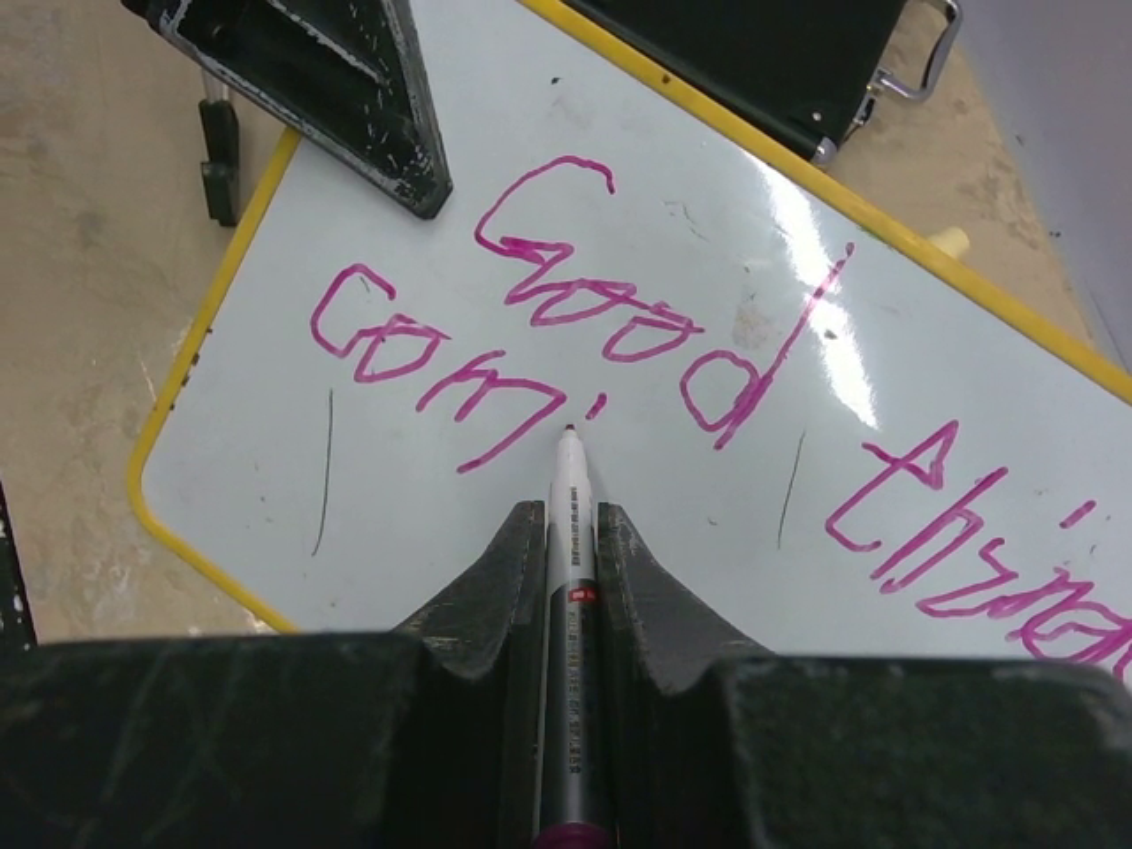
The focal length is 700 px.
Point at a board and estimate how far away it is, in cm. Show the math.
Location: (874, 469)
Opposite edges: (206, 302), (1094, 356)
Size in pixels = √((1094 − 206)² + (356 − 302)²) = 890 px
True size ≈ 25.3 cm
Depth = focal length × true size / size in pixels = 700 × 25.3 / 890 = 19.9 cm
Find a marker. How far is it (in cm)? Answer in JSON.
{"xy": [575, 812], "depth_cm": 8.0}
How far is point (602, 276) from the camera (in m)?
0.19
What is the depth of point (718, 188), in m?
0.18
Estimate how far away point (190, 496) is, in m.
0.23
